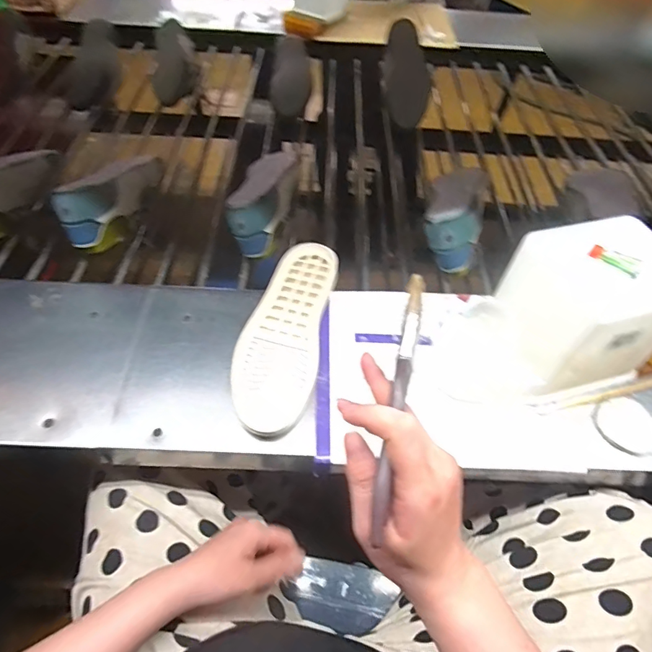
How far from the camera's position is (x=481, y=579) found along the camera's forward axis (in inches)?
11.63

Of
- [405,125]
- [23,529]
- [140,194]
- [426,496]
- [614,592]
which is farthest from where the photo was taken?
[405,125]

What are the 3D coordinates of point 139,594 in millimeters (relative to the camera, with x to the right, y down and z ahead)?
(-169, 244, 410)

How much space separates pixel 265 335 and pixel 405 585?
352 mm

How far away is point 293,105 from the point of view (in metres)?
1.009

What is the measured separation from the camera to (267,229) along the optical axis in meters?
0.693

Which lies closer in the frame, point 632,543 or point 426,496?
point 426,496

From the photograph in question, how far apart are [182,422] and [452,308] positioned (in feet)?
1.244

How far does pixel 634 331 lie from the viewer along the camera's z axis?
47.1 cm

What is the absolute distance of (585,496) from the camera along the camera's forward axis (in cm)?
53.8

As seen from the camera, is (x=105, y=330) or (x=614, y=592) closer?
(x=614, y=592)

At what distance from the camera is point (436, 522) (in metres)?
0.270

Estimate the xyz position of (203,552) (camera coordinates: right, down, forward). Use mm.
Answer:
(-121, 224, 447)

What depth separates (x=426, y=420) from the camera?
1.737ft

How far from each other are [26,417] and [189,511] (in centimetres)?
21.2

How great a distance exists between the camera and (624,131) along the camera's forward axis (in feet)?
3.722

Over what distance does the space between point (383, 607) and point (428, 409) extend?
265 mm

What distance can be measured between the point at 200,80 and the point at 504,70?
0.809 meters

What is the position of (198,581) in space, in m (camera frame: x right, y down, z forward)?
(-0.119, 0.238, 0.420)

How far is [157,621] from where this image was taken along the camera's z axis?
1.313 ft

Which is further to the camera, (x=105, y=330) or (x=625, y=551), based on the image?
(x=105, y=330)

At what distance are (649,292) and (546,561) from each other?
301 mm

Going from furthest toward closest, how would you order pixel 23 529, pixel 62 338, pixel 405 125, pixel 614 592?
1. pixel 405 125
2. pixel 23 529
3. pixel 62 338
4. pixel 614 592
